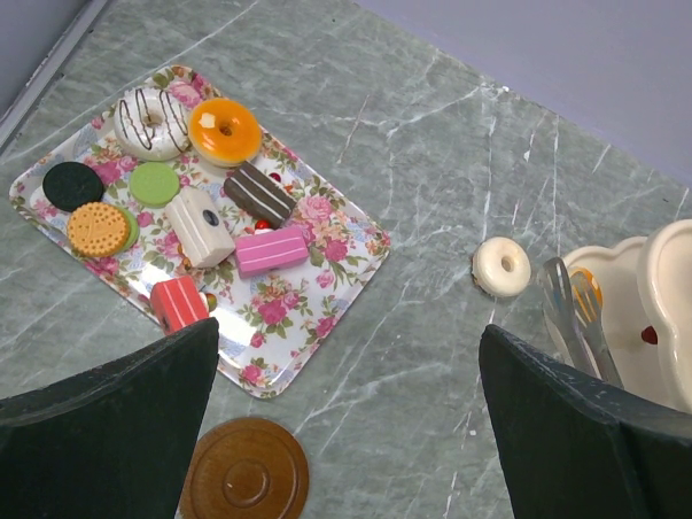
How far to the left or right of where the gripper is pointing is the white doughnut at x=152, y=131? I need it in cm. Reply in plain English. Lining my fingers up with the white doughnut at x=152, y=131 takes a sideways move of 19.5 cm to the left.
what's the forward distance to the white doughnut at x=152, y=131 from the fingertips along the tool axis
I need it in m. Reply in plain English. Depth-wise, along the approach, the white doughnut at x=152, y=131 lies in front of the fingers by 0.283 m.
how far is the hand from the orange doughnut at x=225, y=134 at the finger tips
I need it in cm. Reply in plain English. The gap between the jaw tips and the orange doughnut at x=225, y=134 is about 35.3 cm.
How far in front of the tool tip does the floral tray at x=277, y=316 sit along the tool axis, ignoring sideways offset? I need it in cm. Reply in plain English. Projected onto the approach axis, the distance from the fingertips to the floral tray at x=277, y=316 comes to 16.6 cm.
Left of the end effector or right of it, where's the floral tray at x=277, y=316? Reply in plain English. The lateral correction needed for the floral tray at x=277, y=316 is to the left.
